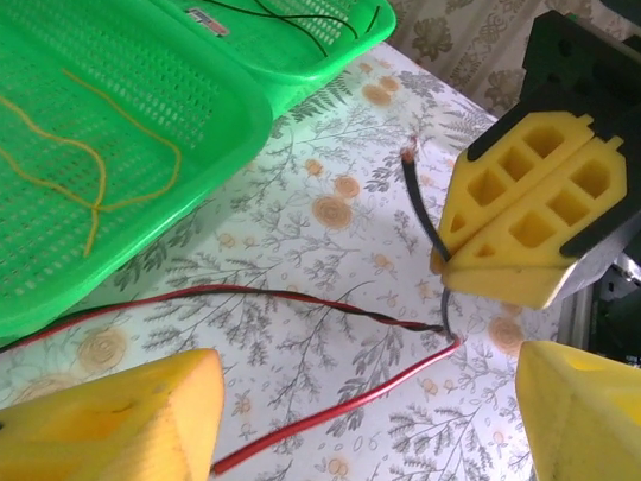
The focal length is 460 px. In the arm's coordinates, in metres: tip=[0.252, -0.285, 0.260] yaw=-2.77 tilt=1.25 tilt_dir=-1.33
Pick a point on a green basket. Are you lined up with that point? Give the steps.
Green basket: pixel (55, 13)
Going straight down, the gripper lands: below the image
Error right in the image ≈ -0.219 m
Error up in the image ≈ 0.348 m
Image right, in the arm's axes = (cos(yaw), sin(yaw)) = (cos(-2.77), sin(-2.77)) = (-0.932, -0.363)
Image up, in the arm's axes = (-sin(yaw), cos(yaw)) = (0.363, -0.932)
Move = error right × image right + error up × image up = -0.219 × (-0.932, -0.363) + 0.348 × (0.363, -0.932) = (0.330, -0.245) m
Target = tip + move = (0.252, -0.285) + (0.330, -0.245) = (0.582, -0.530) m
Distance to move = √(0.330² + (-0.245)²) = 0.411 m
Lined up (within 0.02 m)? 0.411 ≥ 0.02, so no
